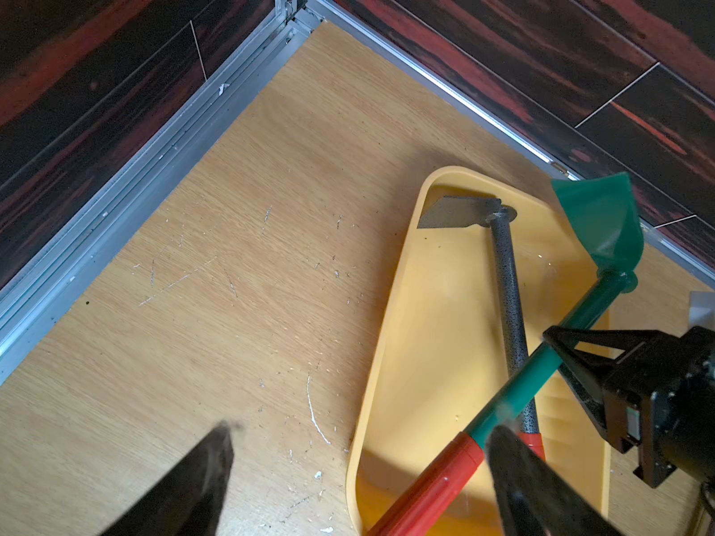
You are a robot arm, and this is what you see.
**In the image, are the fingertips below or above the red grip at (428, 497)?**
Above.

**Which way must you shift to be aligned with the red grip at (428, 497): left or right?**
Right.

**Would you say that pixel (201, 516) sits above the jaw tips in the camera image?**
No.

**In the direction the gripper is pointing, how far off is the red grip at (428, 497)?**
6.4 centimetres.

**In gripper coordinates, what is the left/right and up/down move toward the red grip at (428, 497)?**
Right by 5.5 centimetres; down by 15.0 centimetres.

